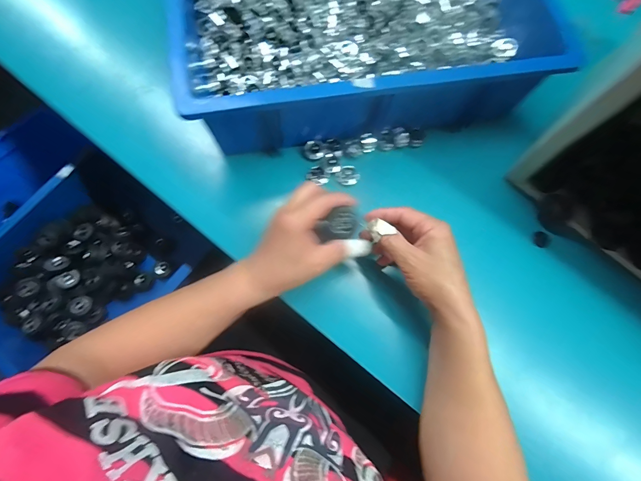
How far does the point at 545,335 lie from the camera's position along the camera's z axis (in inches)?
15.72

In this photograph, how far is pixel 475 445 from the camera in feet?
0.911

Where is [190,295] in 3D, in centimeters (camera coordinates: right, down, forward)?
(-13.5, 5.8, 32.9)

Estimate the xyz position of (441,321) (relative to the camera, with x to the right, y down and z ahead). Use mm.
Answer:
(115, 77, 302)

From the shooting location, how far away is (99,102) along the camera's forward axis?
457 mm

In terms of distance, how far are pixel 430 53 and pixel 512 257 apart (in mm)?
301

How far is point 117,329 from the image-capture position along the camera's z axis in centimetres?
31.4

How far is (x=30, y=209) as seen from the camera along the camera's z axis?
0.554m

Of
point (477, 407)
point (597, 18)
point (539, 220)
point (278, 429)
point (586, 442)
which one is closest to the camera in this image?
point (278, 429)

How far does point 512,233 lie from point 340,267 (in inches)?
9.94

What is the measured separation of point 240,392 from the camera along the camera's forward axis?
282mm

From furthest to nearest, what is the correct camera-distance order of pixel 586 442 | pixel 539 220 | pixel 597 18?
1. pixel 597 18
2. pixel 539 220
3. pixel 586 442

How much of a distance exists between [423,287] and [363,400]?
0.996 ft

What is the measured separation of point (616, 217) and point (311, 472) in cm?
46.2

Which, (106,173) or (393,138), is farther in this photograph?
(106,173)

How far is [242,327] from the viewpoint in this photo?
0.567m

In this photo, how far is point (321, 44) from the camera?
0.409 meters

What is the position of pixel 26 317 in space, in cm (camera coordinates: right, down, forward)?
(-53.9, 14.1, 58.1)

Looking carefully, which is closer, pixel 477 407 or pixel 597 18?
pixel 477 407

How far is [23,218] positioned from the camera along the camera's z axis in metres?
0.553

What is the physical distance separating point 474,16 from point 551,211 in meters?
0.283

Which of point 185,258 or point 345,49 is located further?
point 185,258

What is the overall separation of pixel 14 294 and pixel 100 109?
39.5cm
